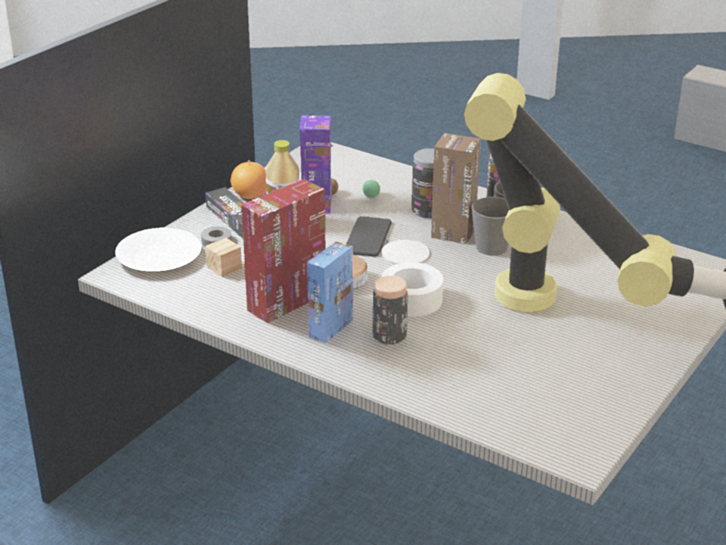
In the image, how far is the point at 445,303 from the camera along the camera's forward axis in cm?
232.2

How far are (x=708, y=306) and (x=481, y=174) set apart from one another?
201.2 centimetres

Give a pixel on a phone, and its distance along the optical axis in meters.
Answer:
[368, 235], 2.524 meters

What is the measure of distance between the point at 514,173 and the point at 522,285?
0.230 meters

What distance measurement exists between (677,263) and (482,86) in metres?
0.453

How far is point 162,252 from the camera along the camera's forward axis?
2471 mm

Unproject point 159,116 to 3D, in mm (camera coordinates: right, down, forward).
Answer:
(-455, -348, 2753)

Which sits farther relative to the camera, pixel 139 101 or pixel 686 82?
pixel 686 82

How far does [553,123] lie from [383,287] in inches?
104.10

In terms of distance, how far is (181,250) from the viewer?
2.477m

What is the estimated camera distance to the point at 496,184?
8.427 feet

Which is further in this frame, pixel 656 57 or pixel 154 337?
pixel 656 57

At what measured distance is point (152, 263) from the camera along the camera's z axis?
2.433 m

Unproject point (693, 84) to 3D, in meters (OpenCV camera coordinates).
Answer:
(1.180, -0.670, 4.380)

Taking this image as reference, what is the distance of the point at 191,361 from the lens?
3.138 meters

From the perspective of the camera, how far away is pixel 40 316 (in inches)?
103.13

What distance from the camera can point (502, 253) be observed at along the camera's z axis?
2.478 m

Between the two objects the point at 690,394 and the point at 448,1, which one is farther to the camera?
the point at 448,1
